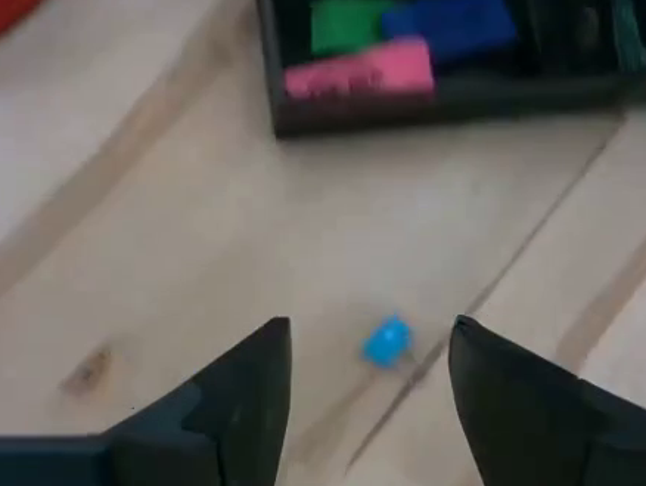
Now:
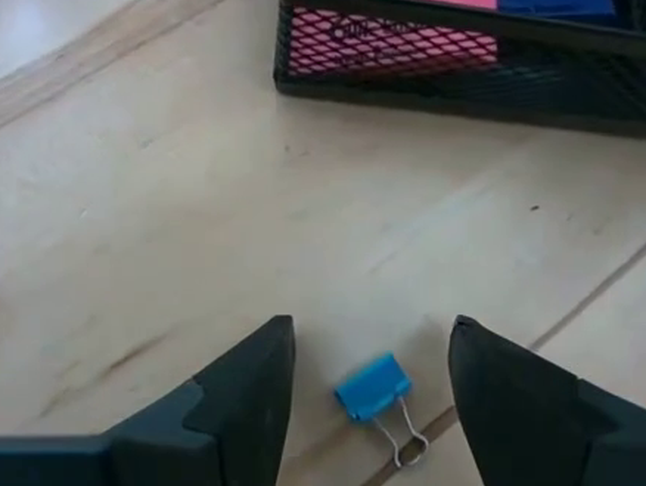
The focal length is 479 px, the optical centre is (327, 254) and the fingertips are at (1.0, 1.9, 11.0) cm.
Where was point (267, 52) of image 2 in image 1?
[261, 110]
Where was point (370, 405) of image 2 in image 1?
[387, 351]
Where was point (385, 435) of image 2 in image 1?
[400, 369]
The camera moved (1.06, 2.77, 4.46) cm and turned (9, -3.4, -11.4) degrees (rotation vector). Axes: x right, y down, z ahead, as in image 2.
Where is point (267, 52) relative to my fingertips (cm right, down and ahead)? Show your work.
Same point in image 1: (261, 110)
Lens distortion: small
Corrected for the turn = (261, 110) rotated by (-9, 3.4, 11.4) degrees = (313, 182)
Shift in y = 182 - 52 = 130 px
Pixels from centre = 182 - 254 = -72 px
Depth = (focal length * move down - pixels from centre * move ahead) / shift = (479 * 2.77 - (-72) * 4.46) / 130 = (1326.83 - (-321.12)) / 130 = 1647.95 / 130 = 12.7 cm
Right of the camera = (x - centre x) * depth / focal length = (267 - 327) * 12.7 / 479 = -1.6 cm
Down from the camera = (y - centre y) * depth / focal length = (52 - 254) * 12.7 / 479 = -5.4 cm
Offset = (right, down, depth) - fingertips = (-1.6, -5.4, 12.7) - (1.0, 1.9, 11.0) = (-2.6, -7.3, 1.7) cm
Is that point where the fingertips would close? no
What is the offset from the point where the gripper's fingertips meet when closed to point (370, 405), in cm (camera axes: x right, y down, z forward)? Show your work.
Same point in image 1: (387, 351)
Lens distortion: small
Corrected for the turn = (387, 351) rotated by (-9, 3.4, 11.4) degrees = (390, 447)
Shift in y = 447 - 405 = 42 px
Pixels from centre = 447 - 254 = 193 px
Depth = (focal length * move down - pixels from centre * move ahead) / shift = (479 * 2.77 - 193 * 4.46) / 42 = (1326.83 - 860.78) / 42 = 466.05 / 42 = 11.1 cm
Right of the camera = (x - centre x) * depth / focal length = (370 - 327) * 11.1 / 479 = 1.0 cm
Down from the camera = (y - centre y) * depth / focal length = (405 - 254) * 11.1 / 479 = 3.5 cm
Offset = (right, down, depth) - fingertips = (1.0, 3.5, 11.1) - (1.0, 1.9, 11.0) = (0.0, 1.6, 0.1) cm
Is that point where the fingertips would close? maybe
